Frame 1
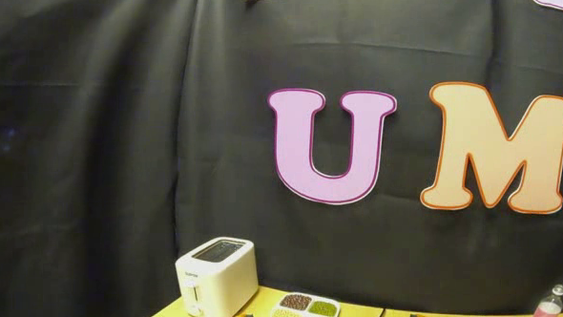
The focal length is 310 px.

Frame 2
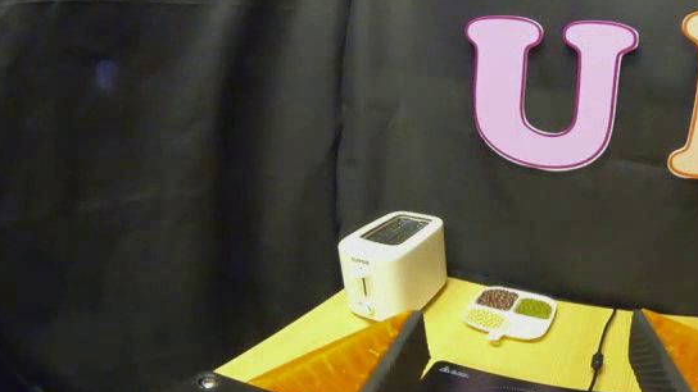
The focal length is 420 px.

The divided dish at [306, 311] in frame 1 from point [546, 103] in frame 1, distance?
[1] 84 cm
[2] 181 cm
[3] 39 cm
[1] 84 cm
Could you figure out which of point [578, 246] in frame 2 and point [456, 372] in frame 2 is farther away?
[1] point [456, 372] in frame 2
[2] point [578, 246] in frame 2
[2] point [578, 246] in frame 2
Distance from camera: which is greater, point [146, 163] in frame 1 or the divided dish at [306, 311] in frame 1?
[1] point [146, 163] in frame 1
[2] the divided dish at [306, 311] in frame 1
[1] point [146, 163] in frame 1
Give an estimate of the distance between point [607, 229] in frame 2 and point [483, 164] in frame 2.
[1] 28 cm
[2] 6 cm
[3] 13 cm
[1] 28 cm
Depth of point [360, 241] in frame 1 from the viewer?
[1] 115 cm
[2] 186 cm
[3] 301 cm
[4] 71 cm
[4] 71 cm
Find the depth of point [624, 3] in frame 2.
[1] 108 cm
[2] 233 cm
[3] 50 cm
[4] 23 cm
[3] 50 cm
